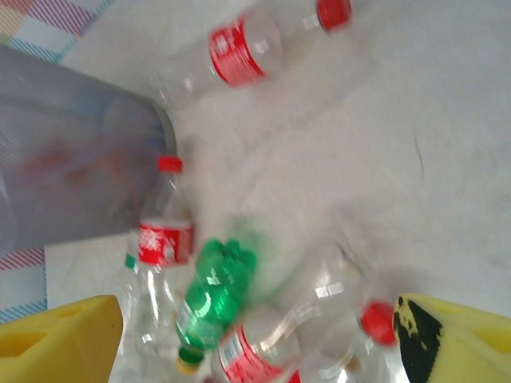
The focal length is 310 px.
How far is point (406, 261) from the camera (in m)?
0.25
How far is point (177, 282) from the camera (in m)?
0.42
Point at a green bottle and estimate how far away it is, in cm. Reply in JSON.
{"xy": [216, 291], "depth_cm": 30.8}
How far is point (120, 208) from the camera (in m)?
0.39
